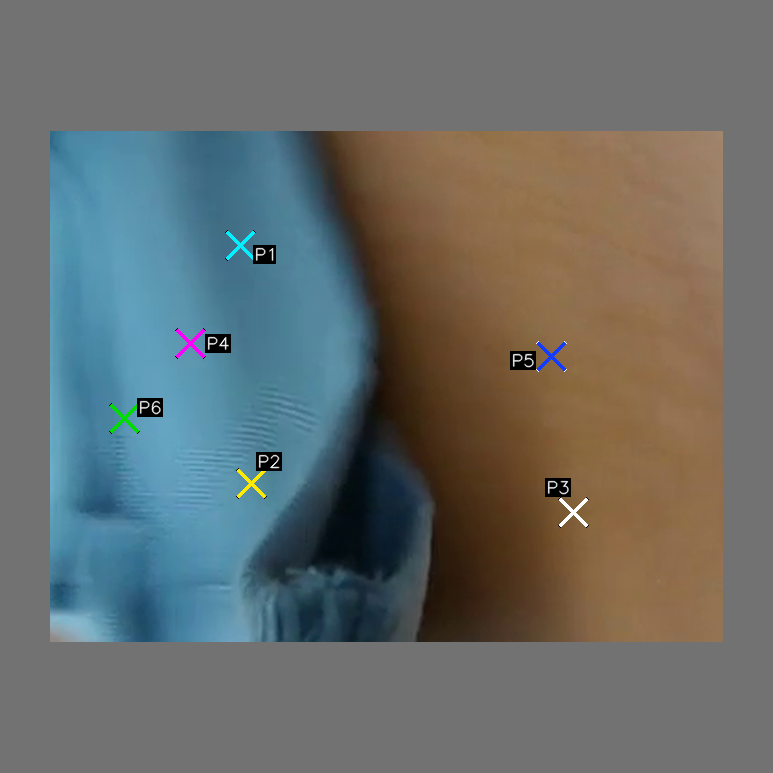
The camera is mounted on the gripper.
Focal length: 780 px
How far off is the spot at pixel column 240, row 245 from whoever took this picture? 6.6 in
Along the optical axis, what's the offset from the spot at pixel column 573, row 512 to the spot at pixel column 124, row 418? 1.4 in
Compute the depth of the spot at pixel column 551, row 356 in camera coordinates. 6.0 in
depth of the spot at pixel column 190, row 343 7.0 in
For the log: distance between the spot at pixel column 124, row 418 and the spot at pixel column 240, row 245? 2.3 in
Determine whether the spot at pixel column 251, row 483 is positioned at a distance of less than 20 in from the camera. Yep
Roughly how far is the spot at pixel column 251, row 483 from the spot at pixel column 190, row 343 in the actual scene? 1.4 in
